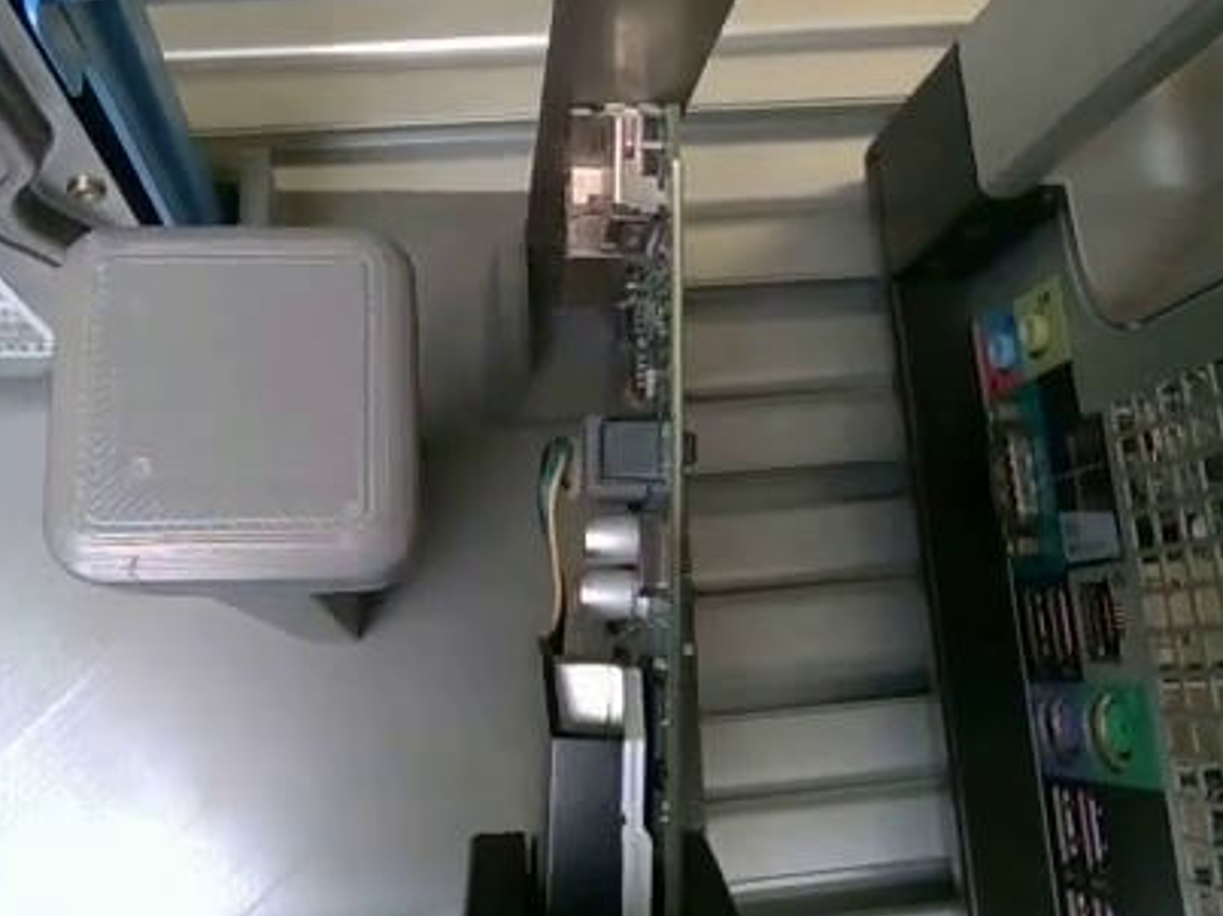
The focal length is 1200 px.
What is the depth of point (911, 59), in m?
0.269
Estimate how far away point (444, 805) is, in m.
0.221
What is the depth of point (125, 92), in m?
0.140
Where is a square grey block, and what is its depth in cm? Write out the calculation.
Position in the image: (232, 456)
Endpoints: (53, 417), (417, 417)
Size in pixels = 417 − 53 = 364 px
Actual size ≈ 2.9 cm
Distance = focal length × actual size / size in pixels = 1200 × 2.9 / 364 = 9.6 cm
